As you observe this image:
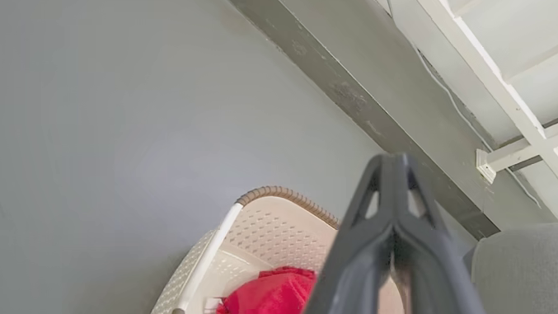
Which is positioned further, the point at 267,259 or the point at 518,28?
the point at 518,28

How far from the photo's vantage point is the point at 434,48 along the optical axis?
1007mm

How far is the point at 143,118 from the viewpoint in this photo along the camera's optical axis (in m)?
0.566

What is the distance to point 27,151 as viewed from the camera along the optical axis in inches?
18.82

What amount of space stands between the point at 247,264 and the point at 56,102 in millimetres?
296

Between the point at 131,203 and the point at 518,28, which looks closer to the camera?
the point at 131,203

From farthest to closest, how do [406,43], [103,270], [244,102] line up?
[406,43] → [244,102] → [103,270]

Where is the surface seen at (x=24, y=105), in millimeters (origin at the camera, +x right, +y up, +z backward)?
(-269, 57, -494)

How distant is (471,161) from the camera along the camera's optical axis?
94.0 centimetres

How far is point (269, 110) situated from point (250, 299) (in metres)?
0.318

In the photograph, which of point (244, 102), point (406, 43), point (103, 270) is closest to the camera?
point (103, 270)

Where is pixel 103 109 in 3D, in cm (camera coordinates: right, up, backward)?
(-20.8, 5.9, -54.1)

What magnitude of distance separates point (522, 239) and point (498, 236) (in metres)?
0.055

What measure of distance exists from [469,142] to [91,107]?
0.836 meters

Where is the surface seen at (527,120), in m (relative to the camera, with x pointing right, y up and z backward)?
(0.553, 0.082, -0.804)

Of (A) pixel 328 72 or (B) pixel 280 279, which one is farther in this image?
(A) pixel 328 72

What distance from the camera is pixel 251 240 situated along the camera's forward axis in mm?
553

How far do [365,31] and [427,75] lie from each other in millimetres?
230

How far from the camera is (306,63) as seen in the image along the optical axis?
77.1 centimetres

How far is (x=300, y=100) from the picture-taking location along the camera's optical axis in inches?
29.62

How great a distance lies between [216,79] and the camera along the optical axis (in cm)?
66.0

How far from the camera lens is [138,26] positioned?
61.5 centimetres

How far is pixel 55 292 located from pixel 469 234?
2.734ft
